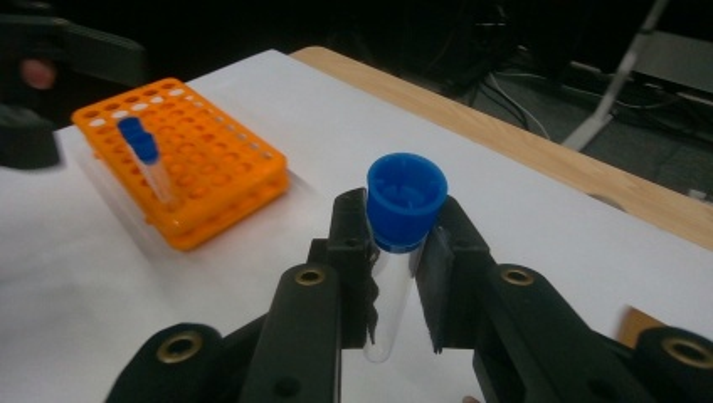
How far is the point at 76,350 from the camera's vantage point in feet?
0.870

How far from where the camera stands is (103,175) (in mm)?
402

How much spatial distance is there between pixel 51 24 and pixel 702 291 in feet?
1.578

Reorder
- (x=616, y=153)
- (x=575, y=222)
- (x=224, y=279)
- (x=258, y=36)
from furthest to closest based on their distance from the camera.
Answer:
(x=616, y=153) > (x=258, y=36) > (x=575, y=222) > (x=224, y=279)

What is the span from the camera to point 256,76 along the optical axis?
0.564 m

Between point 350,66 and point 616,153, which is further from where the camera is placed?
point 616,153

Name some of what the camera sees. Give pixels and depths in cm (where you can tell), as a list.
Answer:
- orange rack (189,172): 33.3 cm
- clear test tube (396,277)

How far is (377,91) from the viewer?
564mm

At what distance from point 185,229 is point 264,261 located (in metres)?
0.070

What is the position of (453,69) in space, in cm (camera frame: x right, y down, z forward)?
(42.6, -57.6, 159.5)

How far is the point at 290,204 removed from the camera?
14.53 inches

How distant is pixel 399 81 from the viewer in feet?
1.929

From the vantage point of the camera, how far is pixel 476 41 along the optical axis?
164.3 centimetres

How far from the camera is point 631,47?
51.66 inches

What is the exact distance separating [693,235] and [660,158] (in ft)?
4.406

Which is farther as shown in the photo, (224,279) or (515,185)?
(515,185)

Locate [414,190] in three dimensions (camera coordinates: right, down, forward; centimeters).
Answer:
(1.3, -0.2, 8.0)

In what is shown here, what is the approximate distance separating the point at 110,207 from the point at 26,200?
9.3cm
